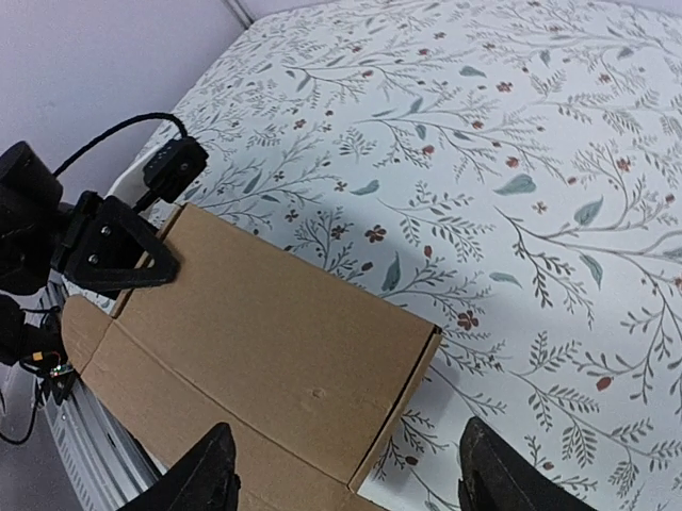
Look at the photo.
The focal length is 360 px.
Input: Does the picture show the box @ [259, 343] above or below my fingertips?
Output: In the picture, the box @ [259, 343] is above the fingertips.
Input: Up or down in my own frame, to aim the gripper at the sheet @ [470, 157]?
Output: It's up.
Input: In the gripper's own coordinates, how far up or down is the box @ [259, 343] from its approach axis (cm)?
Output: It's 3.1 cm down.
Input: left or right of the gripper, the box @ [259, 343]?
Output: Left.
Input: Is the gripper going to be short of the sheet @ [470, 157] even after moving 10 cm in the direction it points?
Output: yes
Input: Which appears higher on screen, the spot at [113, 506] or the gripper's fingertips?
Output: In the picture, the gripper's fingertips appear higher than the spot at [113, 506].
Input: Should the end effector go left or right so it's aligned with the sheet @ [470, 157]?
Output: Right, no doubt.
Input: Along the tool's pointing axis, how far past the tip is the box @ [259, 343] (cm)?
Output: Looks like 8.2 cm.
